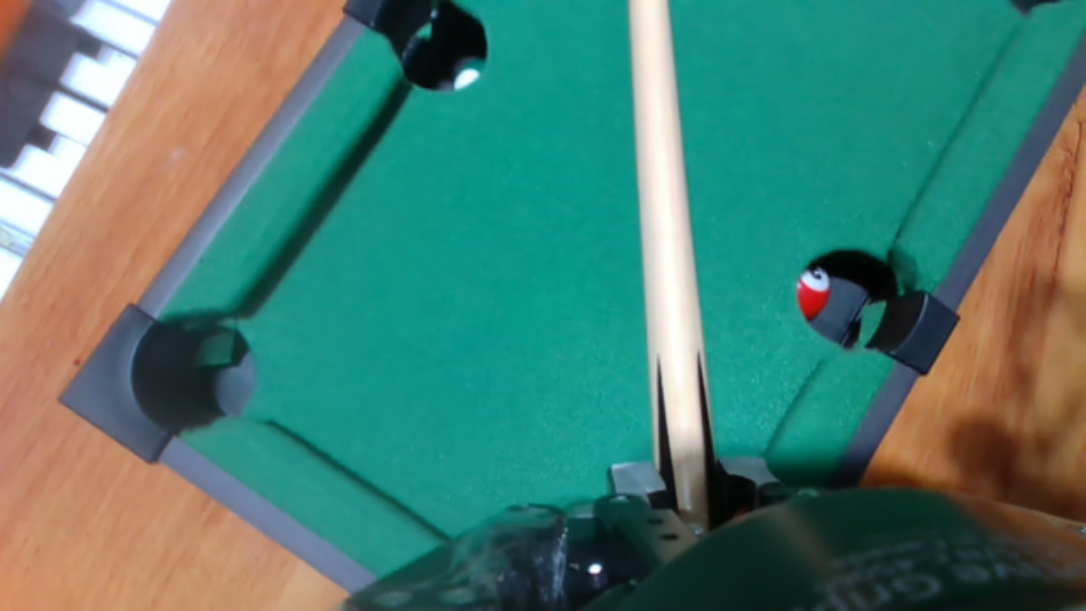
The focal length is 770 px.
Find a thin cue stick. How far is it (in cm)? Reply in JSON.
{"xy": [672, 306], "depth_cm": 17.8}
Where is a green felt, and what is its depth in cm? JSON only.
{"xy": [443, 331], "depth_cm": 27.0}
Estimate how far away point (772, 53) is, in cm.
28.4
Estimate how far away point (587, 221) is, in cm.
27.6
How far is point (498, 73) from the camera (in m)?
0.283
